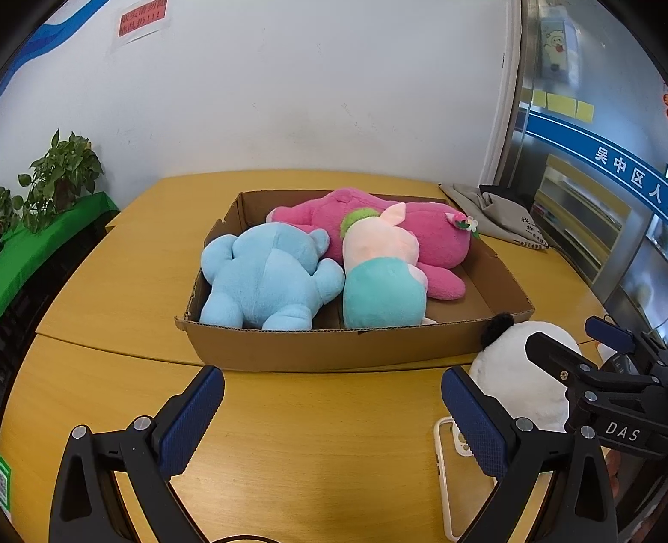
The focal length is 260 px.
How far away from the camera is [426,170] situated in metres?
0.930

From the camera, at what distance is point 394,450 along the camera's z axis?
0.726 ft

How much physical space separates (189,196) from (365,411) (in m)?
0.743

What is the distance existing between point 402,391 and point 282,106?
34.91 inches

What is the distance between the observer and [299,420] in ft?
0.798

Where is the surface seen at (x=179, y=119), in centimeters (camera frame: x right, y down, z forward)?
(-55.6, -56.7, 72.3)

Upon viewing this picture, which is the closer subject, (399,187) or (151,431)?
(151,431)

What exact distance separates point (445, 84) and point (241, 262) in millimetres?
945

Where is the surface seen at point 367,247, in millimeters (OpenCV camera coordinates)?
(39, -29, 308)

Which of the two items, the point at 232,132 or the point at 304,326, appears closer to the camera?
the point at 304,326

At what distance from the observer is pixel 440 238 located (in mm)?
396

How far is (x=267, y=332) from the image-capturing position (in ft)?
0.743

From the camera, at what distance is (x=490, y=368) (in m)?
0.213

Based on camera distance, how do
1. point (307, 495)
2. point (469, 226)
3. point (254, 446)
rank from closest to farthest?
1. point (307, 495)
2. point (254, 446)
3. point (469, 226)

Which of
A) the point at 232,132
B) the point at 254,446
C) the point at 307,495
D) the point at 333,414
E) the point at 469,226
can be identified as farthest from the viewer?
the point at 232,132

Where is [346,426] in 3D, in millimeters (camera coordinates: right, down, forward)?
(14, 162, 242)

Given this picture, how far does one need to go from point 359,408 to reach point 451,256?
28.3 centimetres

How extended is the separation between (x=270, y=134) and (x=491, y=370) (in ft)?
3.008

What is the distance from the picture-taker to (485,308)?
0.397 metres

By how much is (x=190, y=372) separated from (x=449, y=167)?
1060 mm

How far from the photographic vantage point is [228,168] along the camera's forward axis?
875mm

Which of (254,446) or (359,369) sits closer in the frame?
(254,446)

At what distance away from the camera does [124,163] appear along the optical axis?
77.1 cm
